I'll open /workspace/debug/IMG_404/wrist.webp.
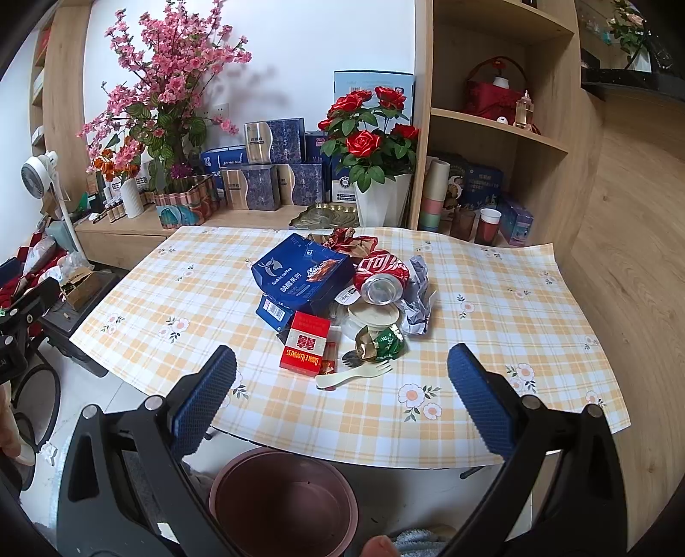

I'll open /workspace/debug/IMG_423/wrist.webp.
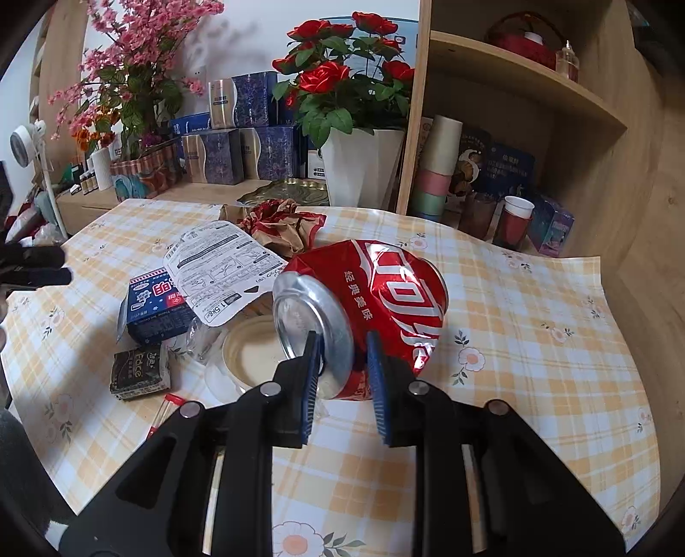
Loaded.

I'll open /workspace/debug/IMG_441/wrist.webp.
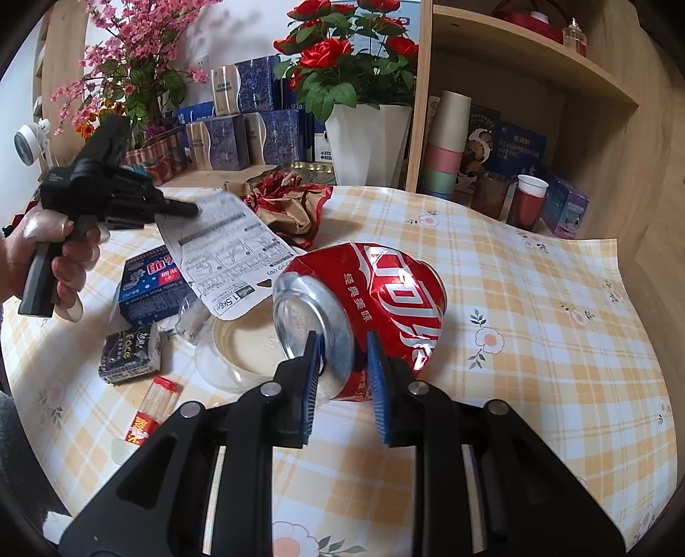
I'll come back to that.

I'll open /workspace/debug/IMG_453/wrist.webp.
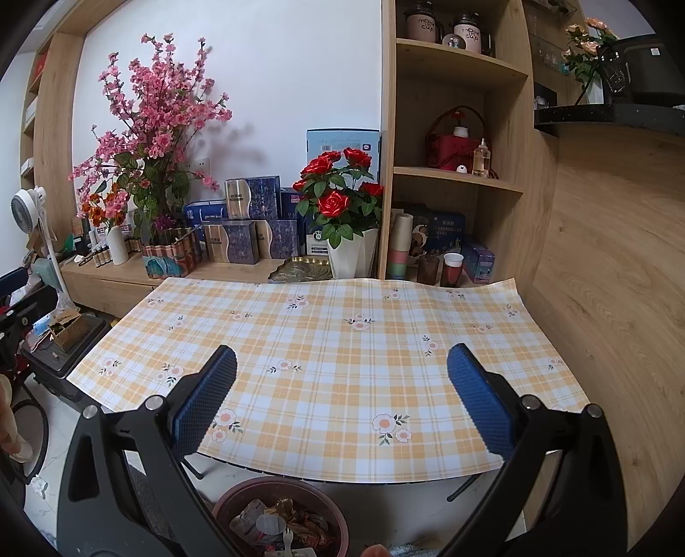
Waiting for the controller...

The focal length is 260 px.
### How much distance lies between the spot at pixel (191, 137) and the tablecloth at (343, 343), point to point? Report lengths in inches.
45.2

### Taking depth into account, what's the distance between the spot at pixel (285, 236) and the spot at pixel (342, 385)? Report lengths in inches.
26.4

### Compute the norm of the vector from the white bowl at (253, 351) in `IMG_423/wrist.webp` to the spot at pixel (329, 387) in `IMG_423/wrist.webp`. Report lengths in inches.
5.5

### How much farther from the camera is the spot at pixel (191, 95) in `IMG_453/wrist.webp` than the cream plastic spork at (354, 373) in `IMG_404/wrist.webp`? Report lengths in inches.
19.8

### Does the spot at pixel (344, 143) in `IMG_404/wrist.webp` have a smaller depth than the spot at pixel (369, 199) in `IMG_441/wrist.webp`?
No

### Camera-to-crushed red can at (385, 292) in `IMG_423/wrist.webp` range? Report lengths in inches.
5.7

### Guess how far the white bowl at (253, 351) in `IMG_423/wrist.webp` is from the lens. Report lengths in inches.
9.1

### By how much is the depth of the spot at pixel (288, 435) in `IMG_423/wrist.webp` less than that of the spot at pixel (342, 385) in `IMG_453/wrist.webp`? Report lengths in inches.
15.5

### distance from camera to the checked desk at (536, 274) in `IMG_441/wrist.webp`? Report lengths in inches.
11.7

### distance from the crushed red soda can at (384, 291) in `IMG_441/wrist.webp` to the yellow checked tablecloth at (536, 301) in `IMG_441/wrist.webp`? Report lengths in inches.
9.3

